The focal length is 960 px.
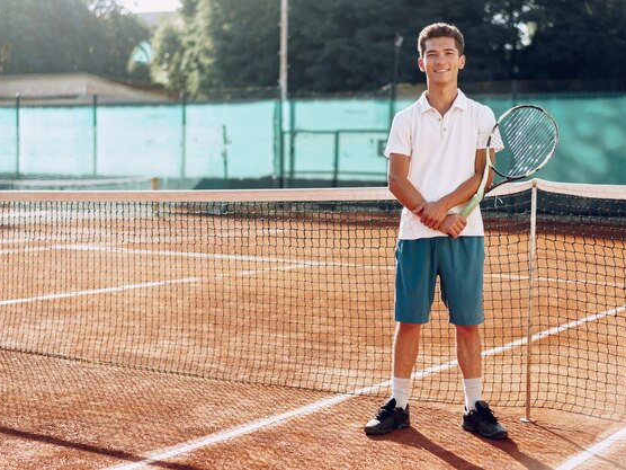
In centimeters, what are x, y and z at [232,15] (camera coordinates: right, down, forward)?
(-313, -853, 3747)

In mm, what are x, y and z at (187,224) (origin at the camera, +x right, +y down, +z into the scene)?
(-2207, -178, 16962)

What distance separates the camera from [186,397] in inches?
218

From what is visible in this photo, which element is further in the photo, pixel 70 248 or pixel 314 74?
pixel 314 74

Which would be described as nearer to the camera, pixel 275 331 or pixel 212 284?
pixel 275 331

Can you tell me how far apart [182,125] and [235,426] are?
19287 mm

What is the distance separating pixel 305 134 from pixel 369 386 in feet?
56.6

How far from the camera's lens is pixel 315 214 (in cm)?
2053

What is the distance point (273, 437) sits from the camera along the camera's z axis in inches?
186

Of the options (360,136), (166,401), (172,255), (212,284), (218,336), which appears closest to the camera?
(166,401)

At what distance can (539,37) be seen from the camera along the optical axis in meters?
34.5

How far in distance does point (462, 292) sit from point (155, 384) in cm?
217

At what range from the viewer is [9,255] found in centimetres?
1295

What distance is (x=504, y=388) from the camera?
19.2 feet

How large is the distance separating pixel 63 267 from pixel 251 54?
85.7ft

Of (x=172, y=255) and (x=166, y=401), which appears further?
(x=172, y=255)

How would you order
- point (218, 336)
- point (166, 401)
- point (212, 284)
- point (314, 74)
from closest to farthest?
point (166, 401) < point (218, 336) < point (212, 284) < point (314, 74)

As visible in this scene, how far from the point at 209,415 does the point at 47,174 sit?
68.2 ft

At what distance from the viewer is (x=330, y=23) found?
34.5 m

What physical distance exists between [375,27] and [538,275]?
24.0 m

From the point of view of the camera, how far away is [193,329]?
776 centimetres

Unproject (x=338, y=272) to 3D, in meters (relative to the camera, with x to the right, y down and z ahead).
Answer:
(0.30, 0.44, 11.33)

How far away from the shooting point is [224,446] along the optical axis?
15.0ft
